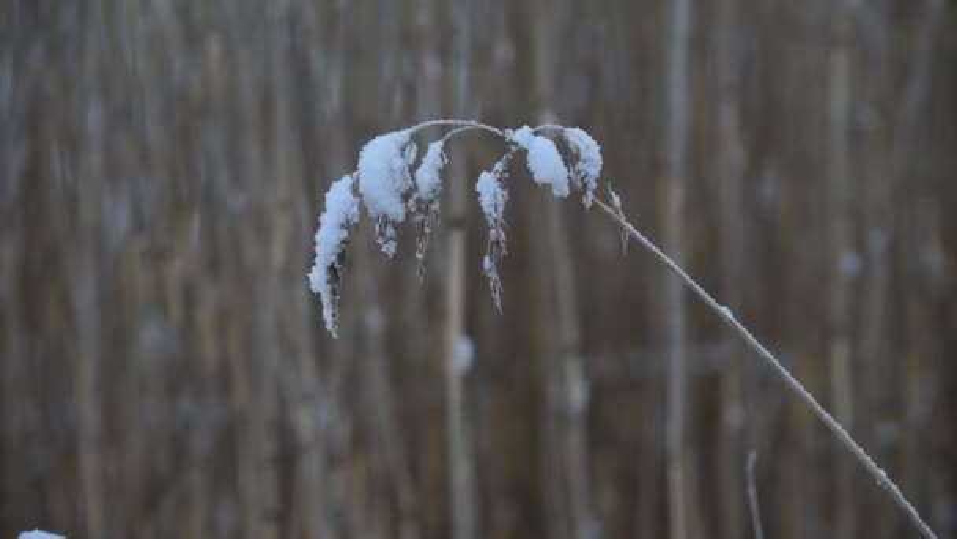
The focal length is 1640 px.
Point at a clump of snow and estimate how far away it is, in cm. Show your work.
Position in the image: (332, 246)
Edges: (326, 328), (343, 177)
Size in pixels = √((343 - 326)² + (328 - 177)²) = 152 px
Actual size ≈ 6.2 cm
Distance from the camera = focal length · actual size / size in pixels = 1640 · 6.2 / 152 = 66.9 cm
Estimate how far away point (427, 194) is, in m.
0.657
